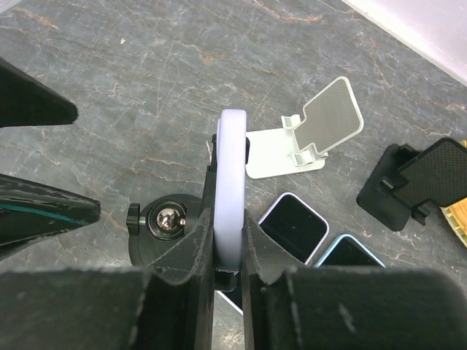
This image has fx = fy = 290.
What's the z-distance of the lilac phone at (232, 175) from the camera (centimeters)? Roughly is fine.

12 centimeters.

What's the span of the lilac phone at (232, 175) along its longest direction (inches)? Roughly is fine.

3 inches.

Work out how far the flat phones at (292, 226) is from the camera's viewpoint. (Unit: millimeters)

349 millimeters.

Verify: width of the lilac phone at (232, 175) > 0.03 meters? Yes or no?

No.

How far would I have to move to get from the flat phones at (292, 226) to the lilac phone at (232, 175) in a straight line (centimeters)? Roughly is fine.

25 centimeters.

